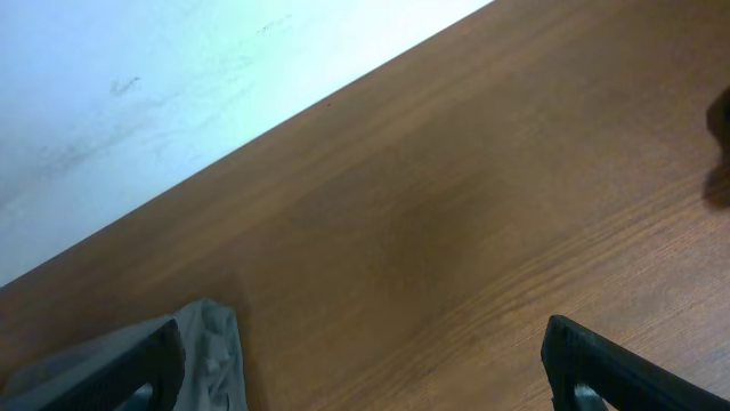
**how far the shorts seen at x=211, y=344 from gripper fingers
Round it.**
About 0.36 m.

